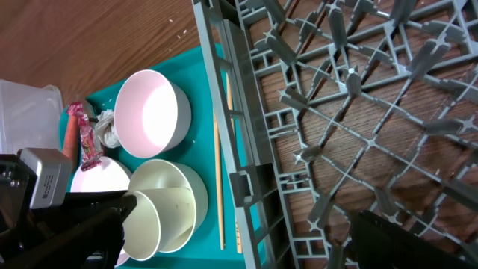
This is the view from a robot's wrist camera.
1. For the grey dish rack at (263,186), what's the left/right correction for the gripper?
right 2.7 cm
2. In the direction the fingers point, how far is the grey dish rack ahead of the jaws?
13.5 cm
3. The bowl at (151,105) sideways from the fingers: how far?
left 13.2 cm
4. How far should the end effector advance along its axis to be level with the bowl at (151,105)?
28.2 cm
